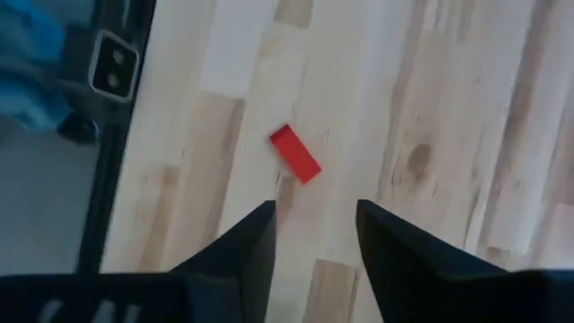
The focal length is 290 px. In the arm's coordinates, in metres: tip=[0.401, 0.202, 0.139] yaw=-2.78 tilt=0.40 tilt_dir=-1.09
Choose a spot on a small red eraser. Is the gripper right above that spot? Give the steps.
Small red eraser: at (303, 165)
Where the gripper would land: (312, 189)
Offset right in the picture ≈ -0.007 m
Offset up in the picture ≈ 0.020 m
Picture right, in the arm's axes = (cos(yaw), sin(yaw)) = (cos(-2.78), sin(-2.78)) = (-0.935, -0.354)
Picture up, in the arm's axes = (-sin(yaw), cos(yaw)) = (0.354, -0.935)
Move = offset right × picture right + offset up × picture up = -0.007 × (-0.935, -0.354) + 0.020 × (0.354, -0.935) = (0.014, -0.016) m
Goal = tip + move = (0.401, 0.202) + (0.014, -0.016) = (0.415, 0.186) m
Distance to move = √(0.014² + (-0.016)²) = 0.021 m
Lined up (within 0.02 m)? 0.021 ≥ 0.02, so no
